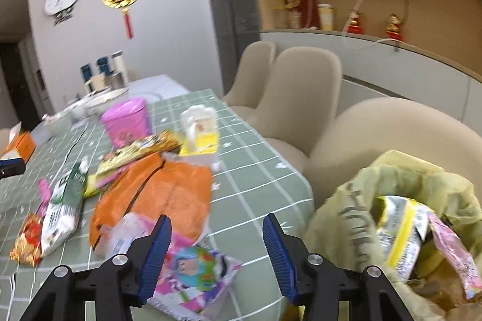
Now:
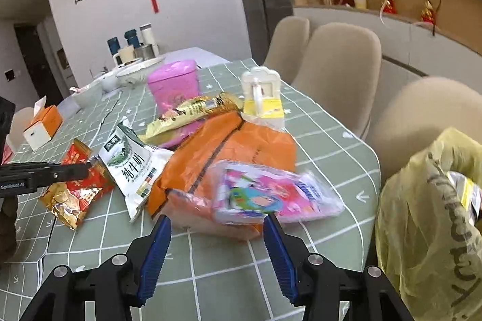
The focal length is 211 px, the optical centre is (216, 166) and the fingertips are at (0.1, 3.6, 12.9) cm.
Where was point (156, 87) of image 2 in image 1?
[108, 125]
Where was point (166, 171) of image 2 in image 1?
[97, 210]
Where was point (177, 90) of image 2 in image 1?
[125, 128]
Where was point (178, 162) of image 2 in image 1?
[107, 202]
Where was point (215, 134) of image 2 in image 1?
[140, 175]
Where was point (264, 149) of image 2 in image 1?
[182, 186]
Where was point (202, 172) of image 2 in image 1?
[128, 209]
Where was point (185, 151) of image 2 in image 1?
[113, 192]
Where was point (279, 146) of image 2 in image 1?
[197, 182]
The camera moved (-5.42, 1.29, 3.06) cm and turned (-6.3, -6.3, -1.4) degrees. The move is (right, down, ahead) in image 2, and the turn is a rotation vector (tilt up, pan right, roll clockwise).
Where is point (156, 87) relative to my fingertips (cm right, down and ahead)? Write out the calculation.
In image 1: (108, 125)
Lens distortion: too large to triangulate
Estimated depth ≈ 30.4 cm
Right of the camera ≈ -9.4 cm
Down from the camera ≈ -12.5 cm
From the fingertips = (right, down, depth) - fingertips = (-9.4, -12.5, 30.4) - (0.1, 3.6, 12.9) = (-9.5, -16.1, 17.5) cm
Is that point where the fingertips would close? no
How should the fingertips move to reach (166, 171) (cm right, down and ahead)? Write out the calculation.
In image 1: (97, 210)
Lens distortion: too large to triangulate
Estimated depth ≈ 17.6 cm
Right of the camera = (x - centre x) × depth / focal length = (166 - 216) × 17.6 / 211 = -4.2 cm
Down from the camera = (y - centre y) × depth / focal length = (171 - 166) × 17.6 / 211 = 0.4 cm
From the fingertips = (right, down, depth) - fingertips = (-4.2, 0.4, 17.6) - (0.1, 3.6, 12.9) = (-4.3, -3.2, 4.7) cm
Is that point where the fingertips would close? no
